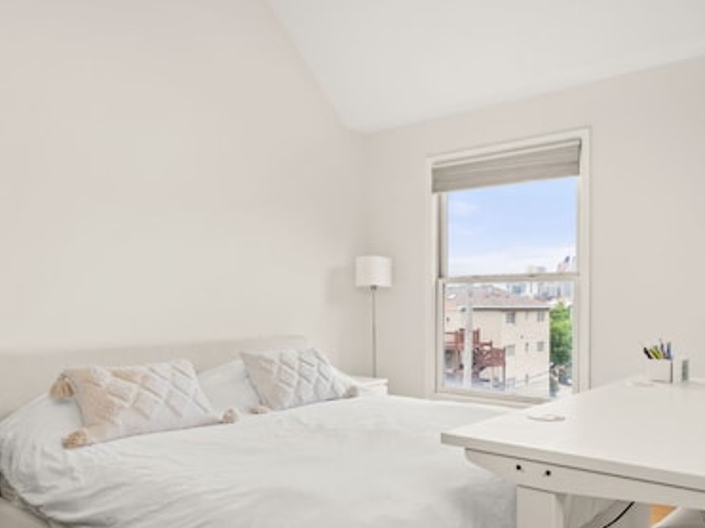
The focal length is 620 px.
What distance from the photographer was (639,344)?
11.7 feet

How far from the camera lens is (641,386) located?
7.64 feet

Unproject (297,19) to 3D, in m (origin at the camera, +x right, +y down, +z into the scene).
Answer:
(-0.36, -1.59, 4.24)

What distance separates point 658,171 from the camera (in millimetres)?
3565

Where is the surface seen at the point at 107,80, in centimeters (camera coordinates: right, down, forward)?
(-129, -96, 339)

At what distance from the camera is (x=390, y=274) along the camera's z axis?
464 centimetres

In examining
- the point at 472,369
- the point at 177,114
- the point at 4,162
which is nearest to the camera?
the point at 4,162

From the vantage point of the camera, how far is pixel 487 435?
1.41 metres

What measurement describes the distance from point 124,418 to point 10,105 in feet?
5.32

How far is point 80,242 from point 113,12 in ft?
4.10

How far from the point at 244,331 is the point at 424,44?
2128mm

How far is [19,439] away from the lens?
2.42 meters

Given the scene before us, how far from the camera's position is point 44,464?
2.24 metres

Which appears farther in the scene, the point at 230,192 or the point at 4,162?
the point at 230,192

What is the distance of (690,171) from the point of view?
346 cm

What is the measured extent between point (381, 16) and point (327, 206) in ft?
4.35

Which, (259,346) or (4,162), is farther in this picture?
(259,346)

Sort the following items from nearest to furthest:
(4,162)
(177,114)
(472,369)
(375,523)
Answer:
(375,523) < (4,162) < (177,114) < (472,369)

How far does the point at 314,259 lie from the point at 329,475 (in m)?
2.76

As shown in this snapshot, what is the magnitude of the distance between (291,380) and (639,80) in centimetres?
263

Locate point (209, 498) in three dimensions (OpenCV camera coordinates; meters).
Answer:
(-0.39, 0.65, 1.68)

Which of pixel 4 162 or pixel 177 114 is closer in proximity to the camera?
pixel 4 162

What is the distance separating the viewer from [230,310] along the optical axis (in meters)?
3.88
